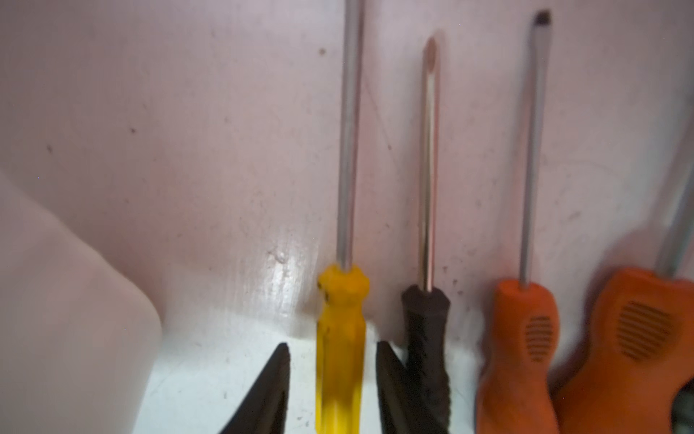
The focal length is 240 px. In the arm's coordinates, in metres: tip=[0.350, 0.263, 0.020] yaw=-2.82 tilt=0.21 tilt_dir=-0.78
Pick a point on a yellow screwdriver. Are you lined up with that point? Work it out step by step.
Yellow screwdriver: at (340, 323)
Where the gripper would land: (339, 355)
Offset right in the image ≈ 0.001 m
Offset up in the image ≈ 0.021 m
Image right, in the arm's axes = (cos(yaw), sin(yaw)) = (cos(-2.82), sin(-2.82)) = (-0.949, -0.316)
Image up, in the arm's axes = (-sin(yaw), cos(yaw)) = (0.316, -0.949)
Move = offset right × image right + offset up × image up = 0.001 × (-0.949, -0.316) + 0.021 × (0.316, -0.949) = (0.006, -0.020) m
Target = tip + move = (0.350, 0.263) + (0.006, -0.020) = (0.356, 0.243) m
Length of the move = √(0.006² + (-0.020)²) = 0.021 m
Lined up (within 0.02 m)? 0.021 ≥ 0.02, so no
